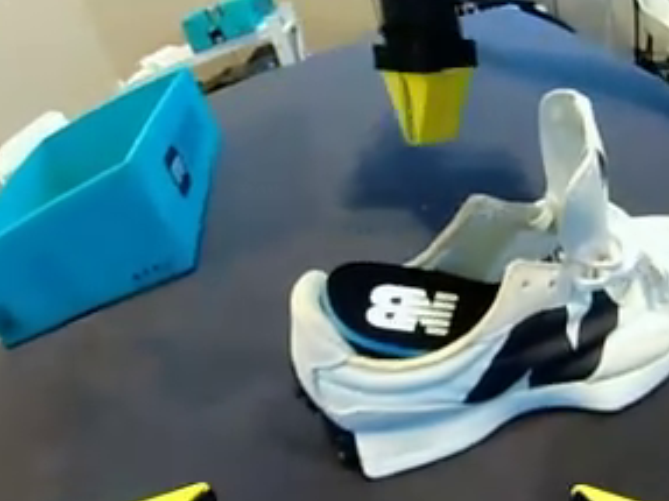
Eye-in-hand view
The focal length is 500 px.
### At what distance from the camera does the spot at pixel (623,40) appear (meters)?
roughly 1.987 meters

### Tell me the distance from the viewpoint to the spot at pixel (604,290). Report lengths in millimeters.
roughly 233 millimeters

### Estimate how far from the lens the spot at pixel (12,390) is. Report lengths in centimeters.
roughly 46.5 centimeters

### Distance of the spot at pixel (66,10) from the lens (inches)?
roughly 83.6 inches

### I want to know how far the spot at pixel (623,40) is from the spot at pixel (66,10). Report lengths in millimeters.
roughly 2838 millimeters

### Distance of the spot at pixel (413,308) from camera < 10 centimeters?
no

